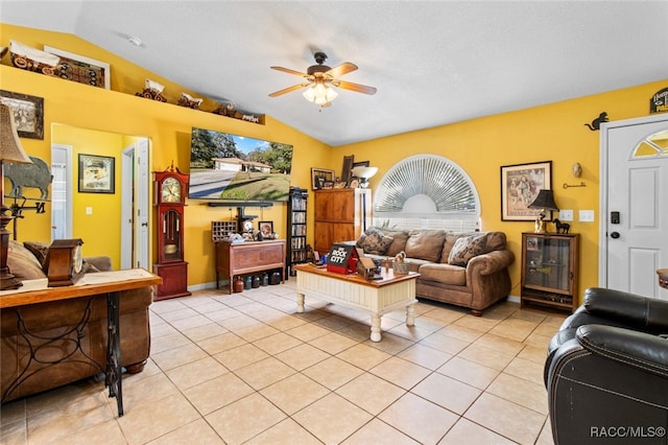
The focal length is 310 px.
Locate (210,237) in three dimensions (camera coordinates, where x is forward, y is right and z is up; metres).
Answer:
(4.92, -1.96, -0.24)

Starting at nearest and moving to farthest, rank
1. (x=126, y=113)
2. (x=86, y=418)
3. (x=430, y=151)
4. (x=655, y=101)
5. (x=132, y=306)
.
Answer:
(x=86, y=418)
(x=132, y=306)
(x=655, y=101)
(x=126, y=113)
(x=430, y=151)

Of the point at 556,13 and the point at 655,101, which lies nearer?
the point at 556,13

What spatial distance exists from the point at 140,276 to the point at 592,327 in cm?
250

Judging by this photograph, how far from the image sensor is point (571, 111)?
370 centimetres

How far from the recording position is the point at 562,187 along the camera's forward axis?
3.80 m

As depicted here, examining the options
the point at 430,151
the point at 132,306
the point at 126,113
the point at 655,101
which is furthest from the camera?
the point at 430,151

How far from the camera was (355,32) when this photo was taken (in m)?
2.95

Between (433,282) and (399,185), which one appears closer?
(433,282)

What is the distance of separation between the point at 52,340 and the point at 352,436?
1.91 meters

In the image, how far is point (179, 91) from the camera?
4.69 meters

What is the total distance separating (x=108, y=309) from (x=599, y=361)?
268 centimetres

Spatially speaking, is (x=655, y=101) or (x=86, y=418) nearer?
(x=86, y=418)

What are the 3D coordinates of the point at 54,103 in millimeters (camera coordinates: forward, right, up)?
(3561, -3198, 1357)

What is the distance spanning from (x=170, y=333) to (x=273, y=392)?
1540mm

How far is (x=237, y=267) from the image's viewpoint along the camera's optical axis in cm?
462

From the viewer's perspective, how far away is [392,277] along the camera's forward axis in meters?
3.15

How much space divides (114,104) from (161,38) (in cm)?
108

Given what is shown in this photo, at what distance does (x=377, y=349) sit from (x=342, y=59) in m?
3.01

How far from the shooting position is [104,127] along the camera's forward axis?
12.8 feet

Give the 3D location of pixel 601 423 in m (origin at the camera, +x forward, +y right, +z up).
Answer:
(1.15, 0.99, -0.74)

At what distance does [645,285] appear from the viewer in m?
3.24

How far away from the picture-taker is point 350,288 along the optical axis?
3160 mm
